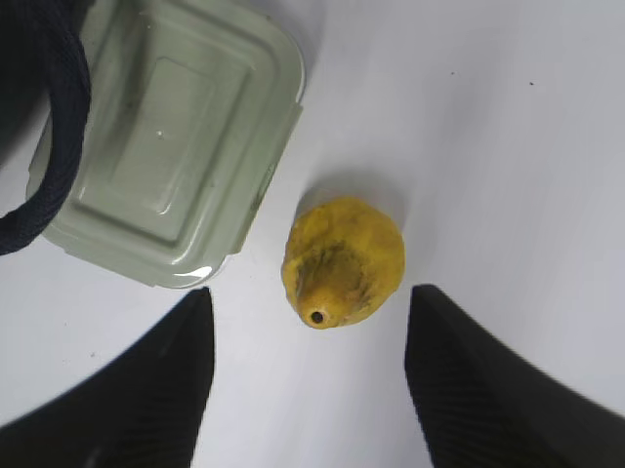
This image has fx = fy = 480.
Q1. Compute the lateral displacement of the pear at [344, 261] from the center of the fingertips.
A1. 1.8 centimeters to the right

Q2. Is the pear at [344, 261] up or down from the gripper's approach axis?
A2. Down

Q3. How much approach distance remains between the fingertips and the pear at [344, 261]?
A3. Approx. 10.2 centimeters

